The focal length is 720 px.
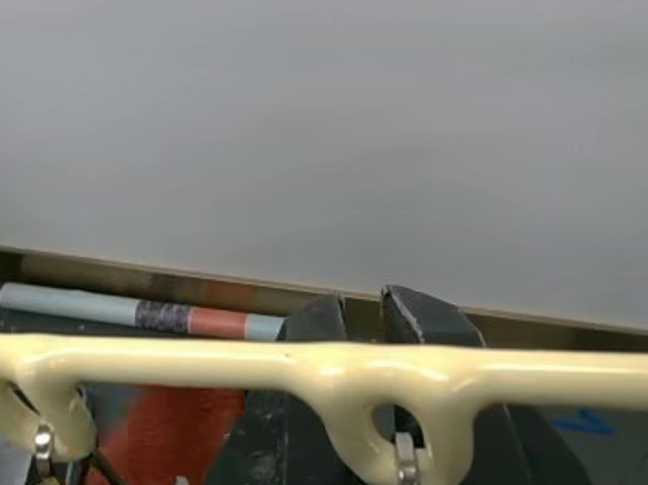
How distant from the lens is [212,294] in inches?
46.15

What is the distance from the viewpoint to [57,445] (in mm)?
73

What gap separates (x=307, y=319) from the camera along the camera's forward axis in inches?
3.63

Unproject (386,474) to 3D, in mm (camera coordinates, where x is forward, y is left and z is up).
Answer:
(65, -6, -21)

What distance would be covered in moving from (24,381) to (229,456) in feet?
0.067

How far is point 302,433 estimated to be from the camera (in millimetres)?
69

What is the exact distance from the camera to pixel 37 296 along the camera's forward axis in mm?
1174

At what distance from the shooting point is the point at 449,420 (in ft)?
0.198

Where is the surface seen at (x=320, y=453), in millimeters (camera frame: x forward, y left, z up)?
(66, 0, -20)

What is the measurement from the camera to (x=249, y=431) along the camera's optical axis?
69 mm

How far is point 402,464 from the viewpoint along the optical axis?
2.55 inches

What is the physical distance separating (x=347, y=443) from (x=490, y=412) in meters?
0.016

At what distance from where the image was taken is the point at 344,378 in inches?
2.41

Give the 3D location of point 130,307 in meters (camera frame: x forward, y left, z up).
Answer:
(1.141, 0.312, -0.105)
